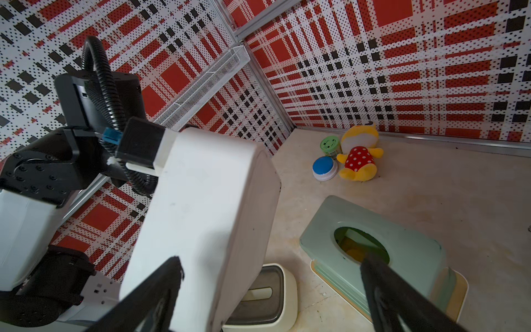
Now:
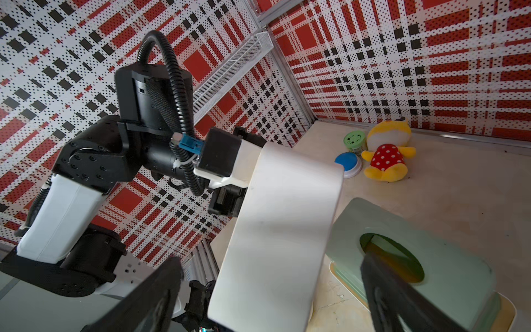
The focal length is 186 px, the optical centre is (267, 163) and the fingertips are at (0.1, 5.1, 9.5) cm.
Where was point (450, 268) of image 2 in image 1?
[409, 250]
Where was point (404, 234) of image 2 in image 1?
[371, 225]
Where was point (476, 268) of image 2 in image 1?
[429, 247]
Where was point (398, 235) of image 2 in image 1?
[368, 227]
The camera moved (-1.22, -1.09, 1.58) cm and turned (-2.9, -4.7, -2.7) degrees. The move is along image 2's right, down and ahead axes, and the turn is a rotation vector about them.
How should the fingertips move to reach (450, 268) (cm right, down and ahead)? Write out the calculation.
Match in image 1: (409, 250)
Lens distortion: small
With the camera's turn undone = (409, 250) rotated by (2.9, 4.7, 2.7) degrees = (427, 251)
Shift in x = 427 - 450 = -23 px
Pixels from centre = 427 - 267 = 160 px
Depth = (focal length * move right - pixels from centre * move ahead) / shift = (186 * (-1.22) - 160 * 1.58) / (-23) = (-226.92 - 252.8) / (-23) = -479.72 / (-23) = 20.9 cm
Right of the camera: about 20.7 cm
Down from the camera: about 11.1 cm
Offset = (right, down, depth) - fingertips = (20.7, 11.1, 20.9) - (0.1, 5.1, 9.5) = (20.6, 6.0, 11.4) cm
Between the fingers? no
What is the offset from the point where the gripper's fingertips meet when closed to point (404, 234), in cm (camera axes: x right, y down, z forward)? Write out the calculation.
Match in image 1: (371, 225)
Lens distortion: small
With the camera's turn undone = (371, 225) rotated by (2.9, 4.7, 2.7) degrees = (387, 223)
Shift in x = 387 - 404 = -17 px
Pixels from centre = 387 - 267 = 120 px
Depth = (focal length * move right - pixels from centre * move ahead) / shift = (186 * (-1.22) - 120 * 1.58) / (-17) = (-226.92 - 189.6) / (-17) = -416.52 / (-17) = 24.5 cm
Right of the camera: about 18.0 cm
Down from the camera: about 8.8 cm
Offset = (right, down, depth) - fingertips = (18.0, 8.8, 24.5) - (0.1, 5.1, 9.5) = (17.9, 3.7, 15.0) cm
Between the fingers? no
